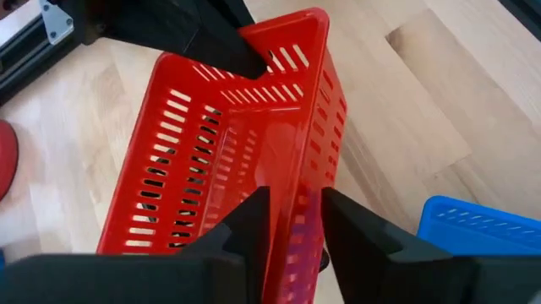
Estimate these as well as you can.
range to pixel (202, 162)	18.2 cm.
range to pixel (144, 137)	15.3 cm.
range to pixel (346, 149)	24.4 cm.
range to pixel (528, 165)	20.0 cm.
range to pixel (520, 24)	21.8 cm.
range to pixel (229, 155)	18.4 cm.
